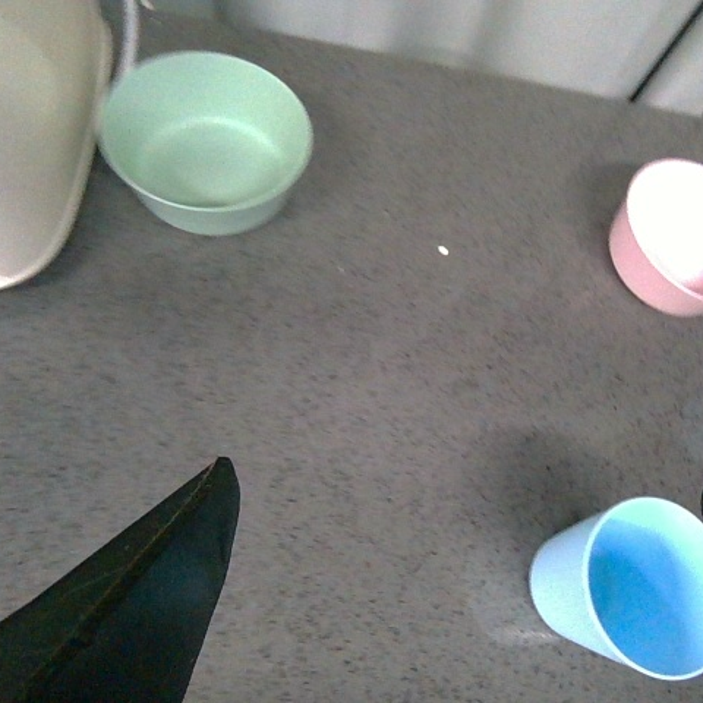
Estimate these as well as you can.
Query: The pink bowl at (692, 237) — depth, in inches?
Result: ~17.5 in
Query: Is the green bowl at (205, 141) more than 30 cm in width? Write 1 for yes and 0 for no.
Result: 0
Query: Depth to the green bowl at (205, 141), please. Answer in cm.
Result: ~38.3 cm
